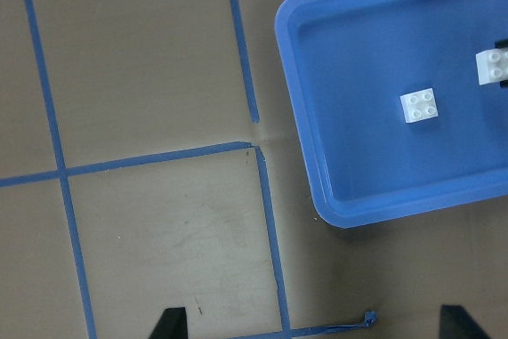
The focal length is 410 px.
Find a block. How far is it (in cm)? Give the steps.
Position in the image: (418, 105)
Opposite edges: (403, 109), (435, 102)
Size in the image = sqrt((435 - 403)**2 + (109 - 102)**2) = 33 px
Actual size ~ 3.6 cm
Depth = focal length * actual size / size in the image = 410 * 3.6 / 33 = 44.7 cm
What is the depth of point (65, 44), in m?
0.487
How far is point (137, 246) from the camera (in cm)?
50.3
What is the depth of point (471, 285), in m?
0.497
